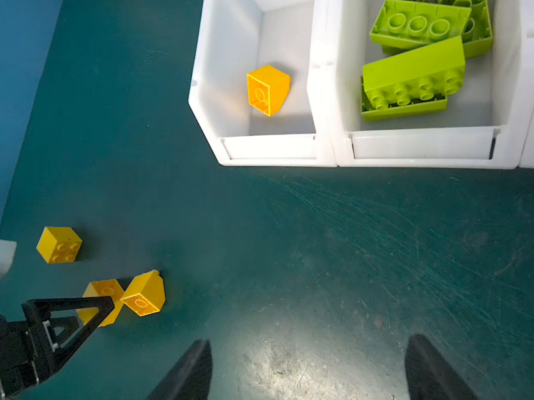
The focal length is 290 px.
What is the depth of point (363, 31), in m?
0.250
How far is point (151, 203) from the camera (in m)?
0.361
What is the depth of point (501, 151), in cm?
18.3
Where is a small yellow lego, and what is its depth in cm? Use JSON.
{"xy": [145, 297], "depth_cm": 31.0}
